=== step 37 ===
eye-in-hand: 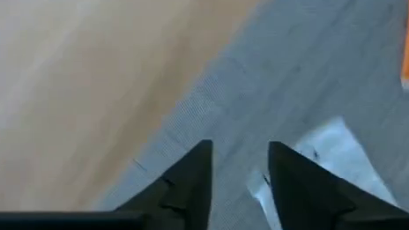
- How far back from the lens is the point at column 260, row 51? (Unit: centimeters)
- About 16.5 centimetres.
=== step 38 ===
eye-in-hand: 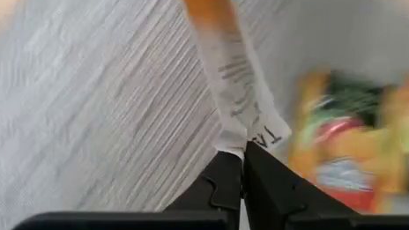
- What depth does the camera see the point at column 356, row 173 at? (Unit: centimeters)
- About 16.6 centimetres.
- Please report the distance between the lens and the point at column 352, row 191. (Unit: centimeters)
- About 16.5 centimetres.
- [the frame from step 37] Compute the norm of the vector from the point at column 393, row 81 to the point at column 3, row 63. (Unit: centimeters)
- About 23.2 centimetres.
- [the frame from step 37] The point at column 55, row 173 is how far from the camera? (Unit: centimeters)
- About 16.9 centimetres.
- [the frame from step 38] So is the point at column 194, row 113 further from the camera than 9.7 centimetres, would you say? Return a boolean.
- True
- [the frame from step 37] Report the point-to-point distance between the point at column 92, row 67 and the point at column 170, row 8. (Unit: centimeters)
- About 5.9 centimetres.
